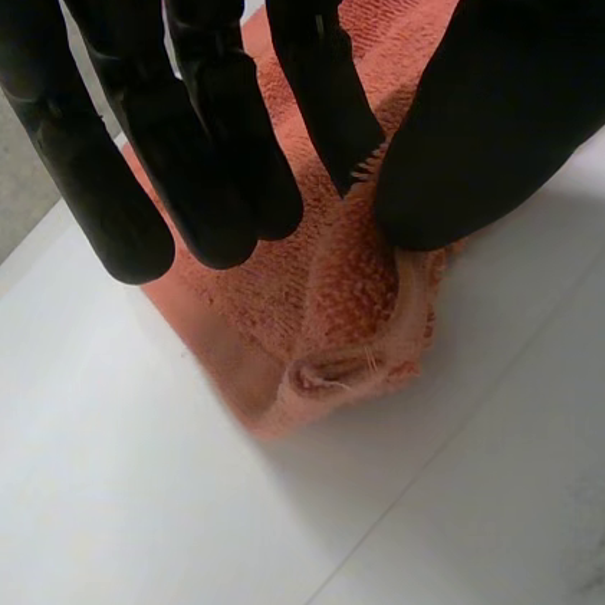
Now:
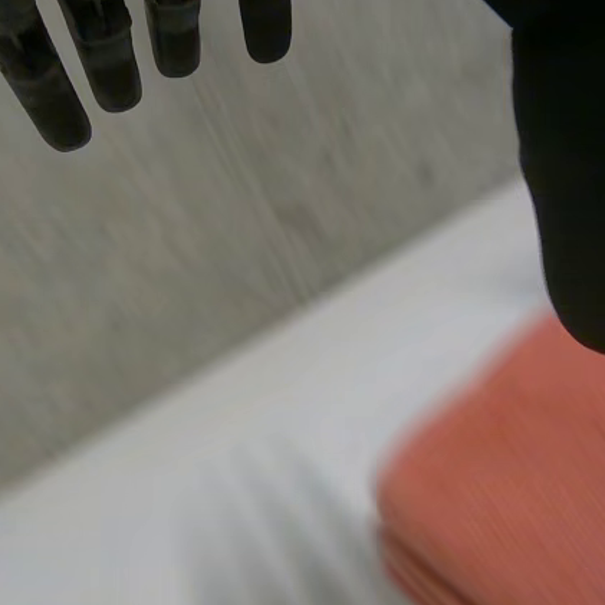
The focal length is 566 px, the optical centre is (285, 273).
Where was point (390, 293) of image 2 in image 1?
out of view
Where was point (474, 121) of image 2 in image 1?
out of view
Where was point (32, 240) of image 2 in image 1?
out of view
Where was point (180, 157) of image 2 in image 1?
out of view
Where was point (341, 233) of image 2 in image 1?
out of view
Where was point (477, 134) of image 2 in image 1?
out of view
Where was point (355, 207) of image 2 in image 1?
out of view
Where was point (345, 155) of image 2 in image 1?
out of view
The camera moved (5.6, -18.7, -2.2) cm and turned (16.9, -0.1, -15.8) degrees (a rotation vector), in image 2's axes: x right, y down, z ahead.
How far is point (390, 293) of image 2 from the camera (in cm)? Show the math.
In image 1: out of view, so can't triangulate
Depth: about 60.3 cm
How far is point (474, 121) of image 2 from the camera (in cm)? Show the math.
In image 1: out of view, so can't triangulate
Depth: about 73.5 cm
